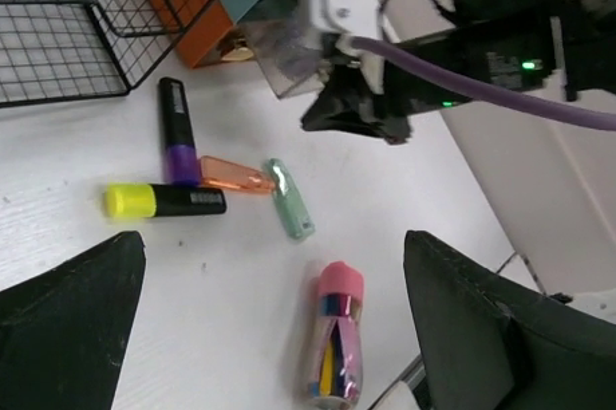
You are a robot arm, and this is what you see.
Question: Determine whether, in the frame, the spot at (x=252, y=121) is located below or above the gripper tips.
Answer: above

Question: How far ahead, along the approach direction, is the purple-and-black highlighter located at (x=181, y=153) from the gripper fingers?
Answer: about 8.5 in

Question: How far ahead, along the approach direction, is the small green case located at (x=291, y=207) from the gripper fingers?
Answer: about 8.7 in

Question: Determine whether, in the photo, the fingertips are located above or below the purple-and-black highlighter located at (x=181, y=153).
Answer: below

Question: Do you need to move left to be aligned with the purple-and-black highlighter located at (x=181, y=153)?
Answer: yes

